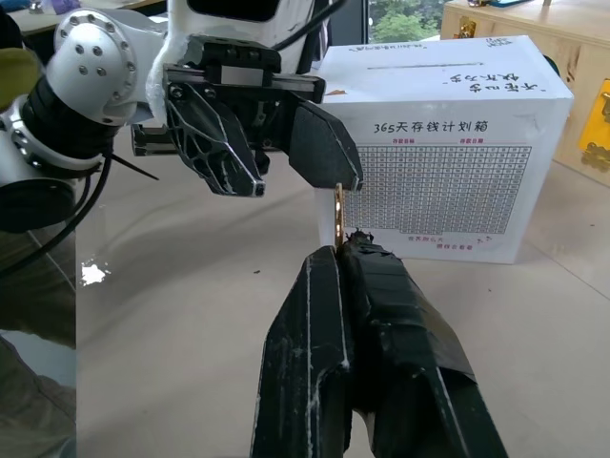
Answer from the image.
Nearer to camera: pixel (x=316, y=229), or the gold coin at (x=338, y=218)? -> The gold coin at (x=338, y=218)
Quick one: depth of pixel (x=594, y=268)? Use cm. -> Approx. 28.6 cm
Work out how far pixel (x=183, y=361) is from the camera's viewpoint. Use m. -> Approx. 0.270 m
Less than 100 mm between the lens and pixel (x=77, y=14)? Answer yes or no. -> No
